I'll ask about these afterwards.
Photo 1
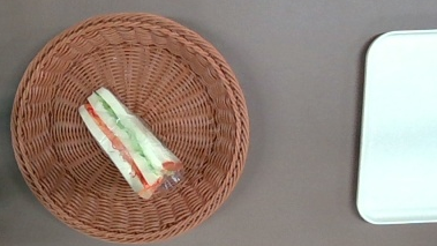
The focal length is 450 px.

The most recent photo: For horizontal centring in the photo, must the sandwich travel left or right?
Right.
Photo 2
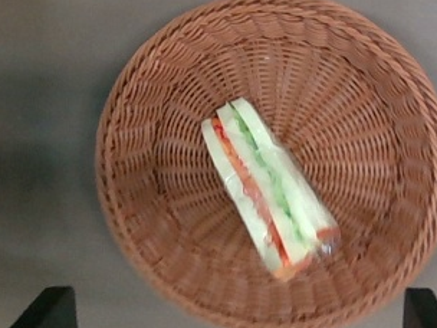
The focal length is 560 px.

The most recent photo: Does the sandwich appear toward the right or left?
Right.
